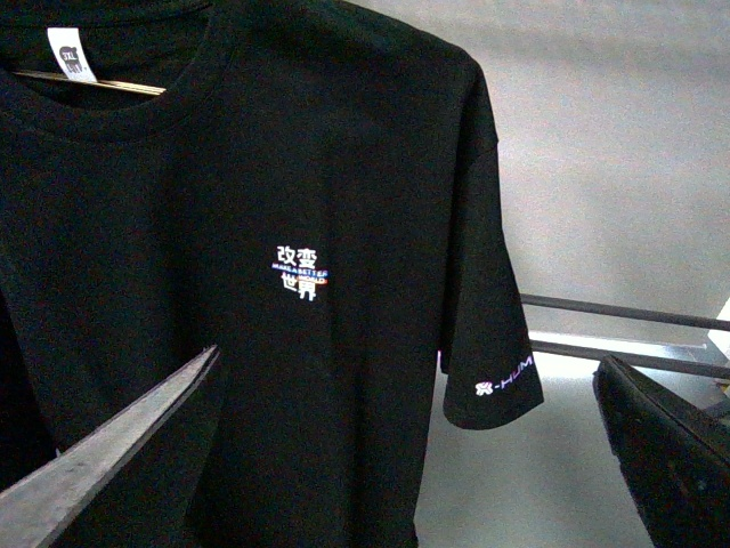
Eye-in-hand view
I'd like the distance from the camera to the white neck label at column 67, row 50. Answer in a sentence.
It's roughly 254 mm from the lens.
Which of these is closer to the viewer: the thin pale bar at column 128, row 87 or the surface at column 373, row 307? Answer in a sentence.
I'd say the thin pale bar at column 128, row 87.
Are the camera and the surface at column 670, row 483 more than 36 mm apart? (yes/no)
Yes
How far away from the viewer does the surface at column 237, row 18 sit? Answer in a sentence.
It's roughly 241 mm from the lens.
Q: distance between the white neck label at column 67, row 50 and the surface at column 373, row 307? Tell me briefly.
Roughly 243 mm.
